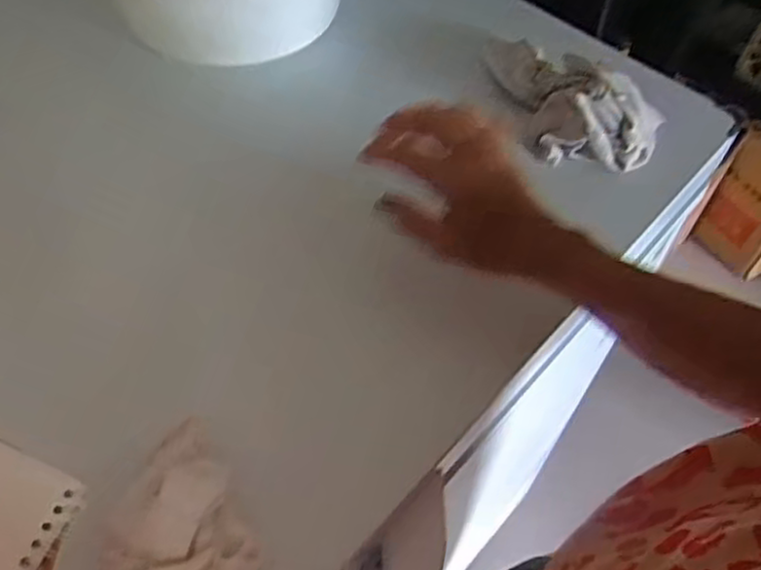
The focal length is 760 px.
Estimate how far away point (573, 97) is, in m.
0.590
